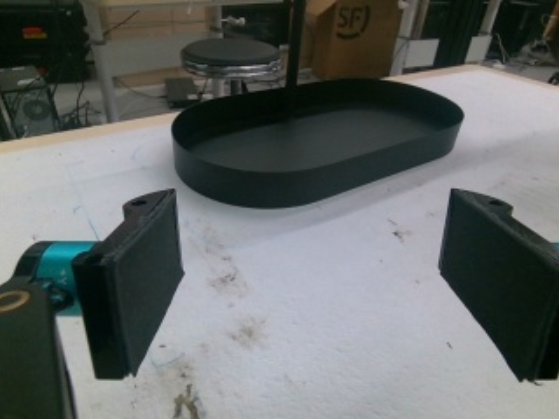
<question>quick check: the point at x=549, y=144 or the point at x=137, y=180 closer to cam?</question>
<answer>The point at x=137, y=180.</answer>
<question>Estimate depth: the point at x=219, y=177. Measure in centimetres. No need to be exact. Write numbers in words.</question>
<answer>Twenty-six centimetres.</answer>
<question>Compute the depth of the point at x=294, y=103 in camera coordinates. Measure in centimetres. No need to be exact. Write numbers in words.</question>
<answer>Forty-one centimetres.</answer>
